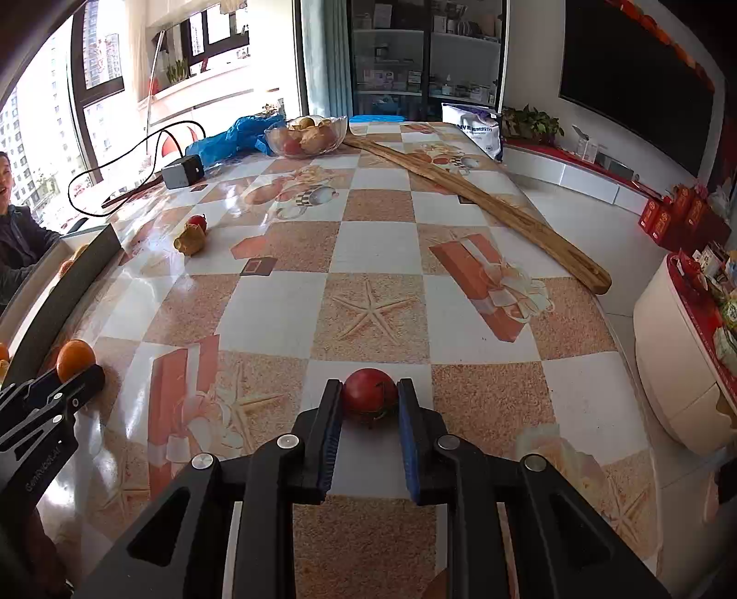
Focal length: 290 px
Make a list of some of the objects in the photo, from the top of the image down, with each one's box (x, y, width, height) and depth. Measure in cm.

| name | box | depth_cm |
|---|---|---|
| white plastic package | [442, 103, 61, 58] | 120.2 |
| green potted plant | [502, 105, 63, 41] | 132.6 |
| blue plastic bag | [185, 114, 99, 54] | 37.2 |
| clear glass bowl | [264, 115, 84, 43] | 31.8 |
| yellow brown fruit | [300, 127, 31, 27] | 31.9 |
| wooden stick | [344, 132, 268, 162] | 15.8 |
| black power adapter | [161, 154, 43, 35] | 30.8 |
| yellow brown fruit | [174, 224, 31, 32] | 19.2 |

